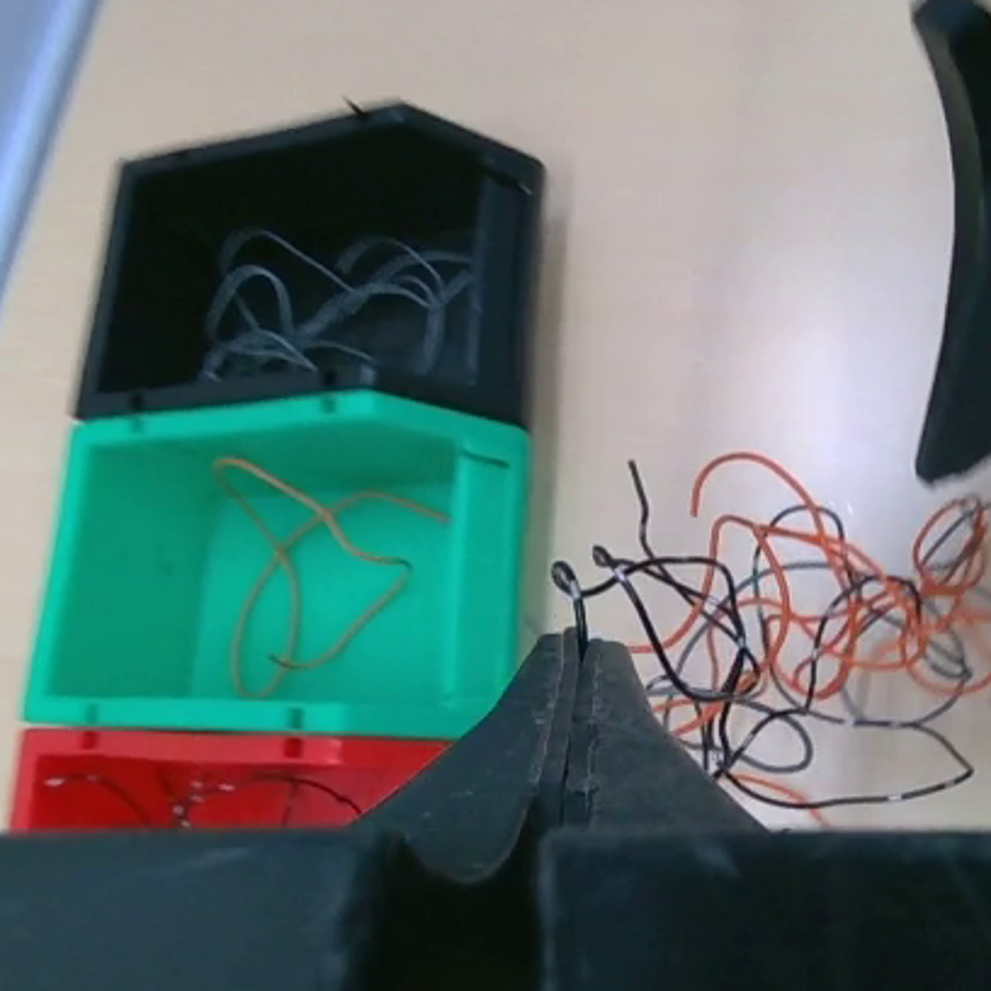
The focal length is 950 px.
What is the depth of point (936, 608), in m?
0.34
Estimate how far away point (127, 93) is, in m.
0.54
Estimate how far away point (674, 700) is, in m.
0.36
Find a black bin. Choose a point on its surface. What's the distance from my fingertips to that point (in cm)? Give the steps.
Where the fingertips would meet: pixel (584, 654), depth ≈ 14.9 cm
Black bin: pixel (348, 251), depth ≈ 44.8 cm
Forward = object depth − fingertip depth = 44.8 − 14.9 = 29.9 cm
Right of the fingertips ≈ -12.4 cm
Down from the fingertips ≈ -15.8 cm
Straight-line distance = √(forward² + right² + down²) = √(29.9² + (-12.4)² + (-15.8)²) = 36.0 cm
